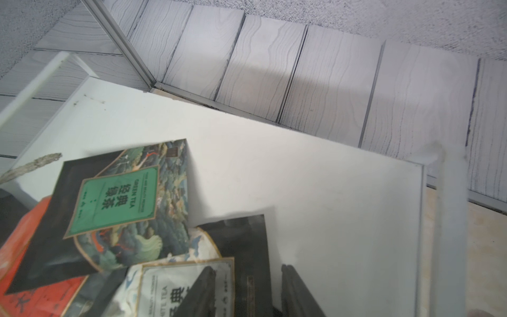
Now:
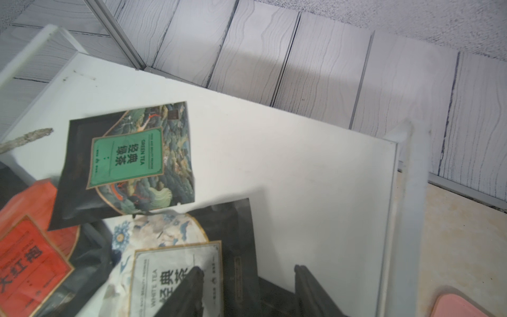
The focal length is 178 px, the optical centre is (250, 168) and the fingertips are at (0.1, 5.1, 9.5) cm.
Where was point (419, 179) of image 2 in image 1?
[456, 215]
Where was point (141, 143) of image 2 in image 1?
[134, 183]
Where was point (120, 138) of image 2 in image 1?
[112, 178]
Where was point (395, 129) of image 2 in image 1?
[420, 150]
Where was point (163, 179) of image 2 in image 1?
[153, 224]
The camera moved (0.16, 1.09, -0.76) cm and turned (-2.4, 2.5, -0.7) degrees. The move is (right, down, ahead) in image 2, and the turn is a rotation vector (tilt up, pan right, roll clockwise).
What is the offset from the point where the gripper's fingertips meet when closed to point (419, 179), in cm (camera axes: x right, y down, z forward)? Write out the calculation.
In image 1: (456, 215)
Lens distortion: small, but non-square pixels can throw off triangulation
Depth ≈ 9.0 cm
Right of the camera = (x - centre x) * depth / focal length = (419 - 250) * 9.0 / 178 = 8.5 cm
Down from the camera = (y - centre y) * depth / focal length = (179 - 168) * 9.0 / 178 = 0.6 cm
Offset = (right, down, depth) - fingertips = (8.5, 0.6, 9.0) - (0.1, 5.1, 9.5) = (8.4, -4.5, -0.5) cm
Is that point where the fingertips would close? no
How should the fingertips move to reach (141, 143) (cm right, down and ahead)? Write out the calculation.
In image 1: (134, 183)
Lens distortion: small, but non-square pixels can throw off triangulation
Depth ≈ 13.0 cm
Right of the camera = (x - centre x) * depth / focal length = (141 - 250) * 13.0 / 178 = -8.0 cm
Down from the camera = (y - centre y) * depth / focal length = (143 - 168) * 13.0 / 178 = -1.8 cm
Offset = (right, down, depth) - fingertips = (-8.0, -1.8, 13.0) - (0.1, 5.1, 9.5) = (-8.1, -6.9, 3.5) cm
Is that point where the fingertips would close? no
